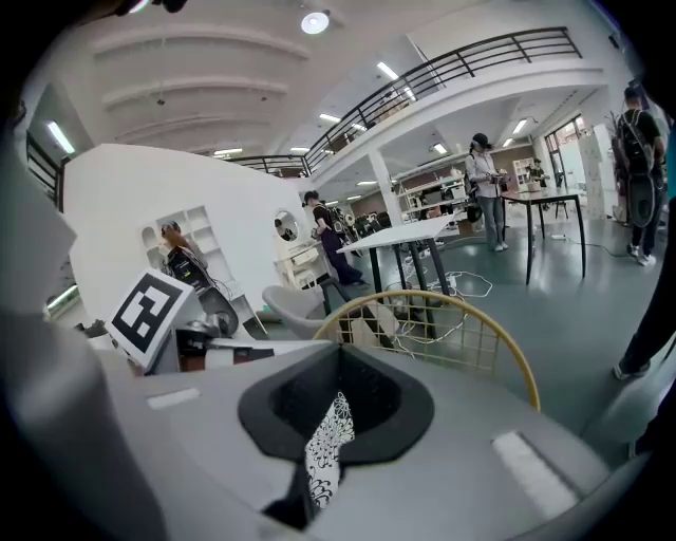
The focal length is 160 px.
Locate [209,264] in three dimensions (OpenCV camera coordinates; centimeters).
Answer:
(-171.6, -3.8, 173.3)

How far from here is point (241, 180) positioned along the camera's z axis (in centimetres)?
208.0

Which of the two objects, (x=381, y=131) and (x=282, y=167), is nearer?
(x=381, y=131)

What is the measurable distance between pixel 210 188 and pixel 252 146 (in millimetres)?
6062

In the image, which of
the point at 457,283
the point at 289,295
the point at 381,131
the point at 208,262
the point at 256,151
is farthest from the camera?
the point at 256,151

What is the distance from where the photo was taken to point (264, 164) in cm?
379.8

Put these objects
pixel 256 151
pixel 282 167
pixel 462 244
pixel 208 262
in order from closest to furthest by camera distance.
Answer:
1. pixel 208 262
2. pixel 462 244
3. pixel 282 167
4. pixel 256 151

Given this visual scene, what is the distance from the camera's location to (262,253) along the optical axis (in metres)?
2.269

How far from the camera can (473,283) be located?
1263 millimetres

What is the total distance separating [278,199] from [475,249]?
323.0 centimetres

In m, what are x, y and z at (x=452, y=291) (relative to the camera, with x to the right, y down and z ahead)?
(1.039, 0.220, 1.307)

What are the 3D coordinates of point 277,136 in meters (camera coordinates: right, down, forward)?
(-2.542, -5.191, 5.026)

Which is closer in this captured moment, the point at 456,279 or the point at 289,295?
the point at 289,295

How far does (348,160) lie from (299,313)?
403.0 centimetres

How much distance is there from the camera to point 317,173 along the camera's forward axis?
4.258 meters

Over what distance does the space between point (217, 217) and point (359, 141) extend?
3308mm

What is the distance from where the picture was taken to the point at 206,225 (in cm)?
167.9

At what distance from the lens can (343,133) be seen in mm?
3526

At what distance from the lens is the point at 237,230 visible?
199.0 centimetres

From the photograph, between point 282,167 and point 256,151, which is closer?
point 282,167

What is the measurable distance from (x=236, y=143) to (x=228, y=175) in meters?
5.518

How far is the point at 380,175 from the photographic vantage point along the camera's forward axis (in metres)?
3.211

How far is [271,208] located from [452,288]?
2.734 meters
